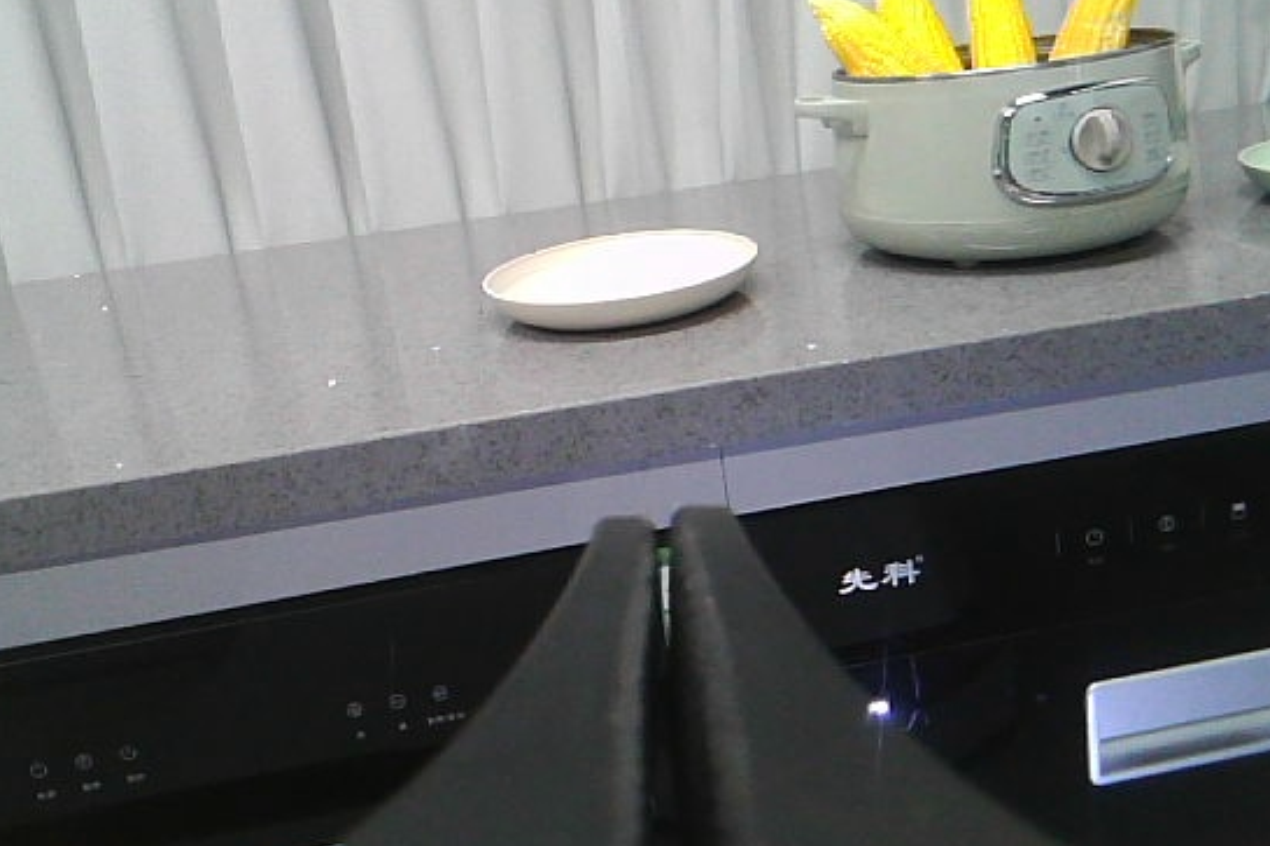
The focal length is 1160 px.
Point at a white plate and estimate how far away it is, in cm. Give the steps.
Pixel: (576, 278)
Edges: (491, 296), (752, 263)
Size in the image = √((752 - 491)² + (296 - 263)²) = 263 px
Actual size ≈ 18.7 cm
Distance from the camera = focal length × actual size / size in the image = 1160 × 18.7 / 263 = 82.5 cm
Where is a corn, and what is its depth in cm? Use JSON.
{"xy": [1098, 15], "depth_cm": 85.1}
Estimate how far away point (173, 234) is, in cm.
122.2
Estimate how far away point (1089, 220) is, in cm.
75.0
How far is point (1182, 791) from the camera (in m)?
0.77
